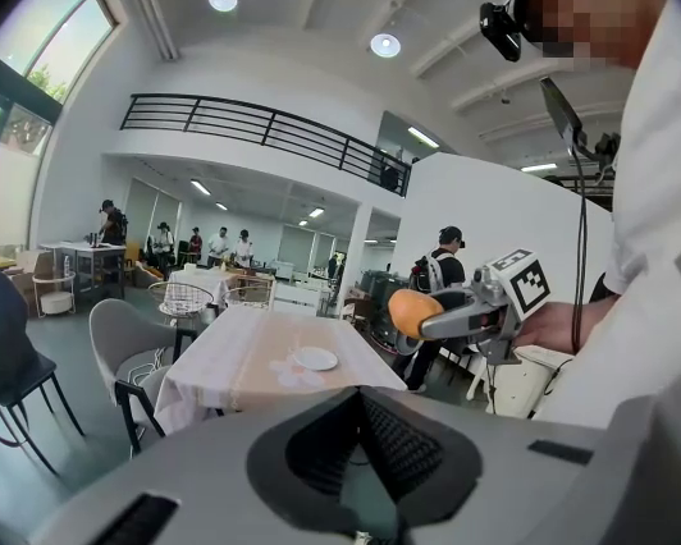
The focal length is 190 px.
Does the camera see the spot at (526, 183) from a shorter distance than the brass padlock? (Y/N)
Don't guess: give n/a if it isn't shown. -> n/a
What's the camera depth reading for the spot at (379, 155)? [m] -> 4.02 metres
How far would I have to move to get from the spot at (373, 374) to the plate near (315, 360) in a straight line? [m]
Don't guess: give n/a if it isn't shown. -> 0.21 metres
